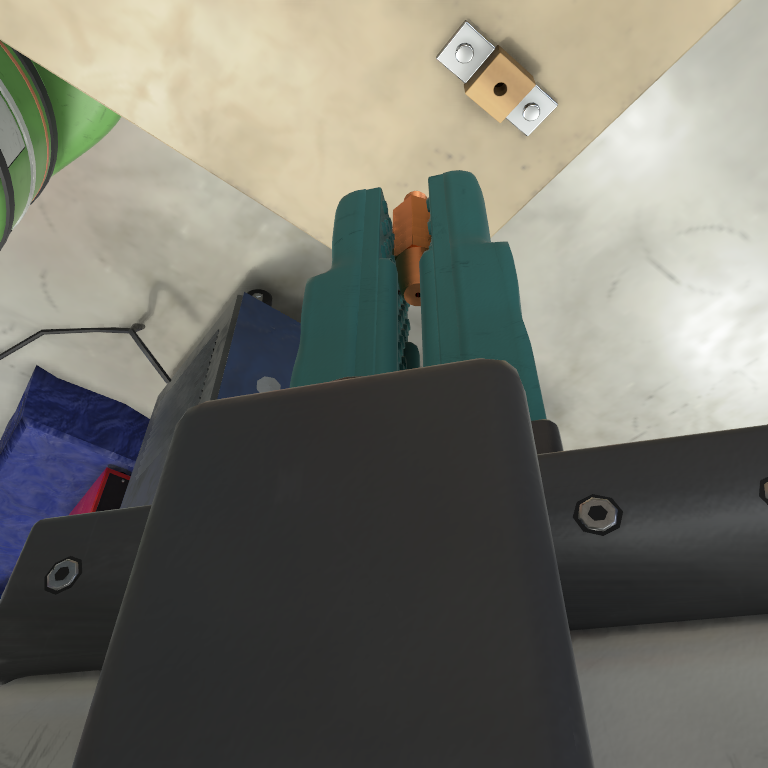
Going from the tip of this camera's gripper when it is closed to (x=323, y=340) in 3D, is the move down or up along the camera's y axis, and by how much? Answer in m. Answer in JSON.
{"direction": "down", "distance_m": 0.027}

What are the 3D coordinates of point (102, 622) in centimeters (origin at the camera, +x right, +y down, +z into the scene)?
(-3.1, 2.6, 7.3)

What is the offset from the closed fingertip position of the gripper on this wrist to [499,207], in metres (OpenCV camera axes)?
(0.066, -0.078, 0.272)

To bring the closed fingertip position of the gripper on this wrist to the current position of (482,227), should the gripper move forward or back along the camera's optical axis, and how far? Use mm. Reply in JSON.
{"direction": "back", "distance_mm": 27}

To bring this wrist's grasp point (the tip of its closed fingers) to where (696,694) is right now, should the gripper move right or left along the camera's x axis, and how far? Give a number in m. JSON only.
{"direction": "right", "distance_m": 0.018}

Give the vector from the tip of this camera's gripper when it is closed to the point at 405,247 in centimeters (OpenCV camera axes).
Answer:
(-0.3, 0.6, -1.2)

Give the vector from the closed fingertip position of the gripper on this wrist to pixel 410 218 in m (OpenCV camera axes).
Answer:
(-0.002, -0.002, -0.006)

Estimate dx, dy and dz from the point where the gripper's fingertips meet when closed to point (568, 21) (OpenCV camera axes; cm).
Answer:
(8.8, -15.4, 19.3)

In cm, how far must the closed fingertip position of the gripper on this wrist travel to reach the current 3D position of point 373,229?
2.3

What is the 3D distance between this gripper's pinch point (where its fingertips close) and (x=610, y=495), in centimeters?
9.8

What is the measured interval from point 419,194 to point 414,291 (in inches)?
1.39

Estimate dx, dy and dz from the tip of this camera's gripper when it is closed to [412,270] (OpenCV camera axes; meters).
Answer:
(-0.002, 0.011, -0.017)

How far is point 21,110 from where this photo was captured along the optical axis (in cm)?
88.7

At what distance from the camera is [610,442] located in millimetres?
1949

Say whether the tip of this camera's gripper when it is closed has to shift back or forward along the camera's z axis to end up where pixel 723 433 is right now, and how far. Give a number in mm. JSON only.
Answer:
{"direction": "back", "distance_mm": 83}

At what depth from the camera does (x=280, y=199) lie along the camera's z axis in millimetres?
424

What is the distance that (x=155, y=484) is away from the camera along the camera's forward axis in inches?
51.08

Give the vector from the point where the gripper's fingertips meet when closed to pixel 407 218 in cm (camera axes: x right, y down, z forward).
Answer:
(-0.2, -0.2, -0.5)
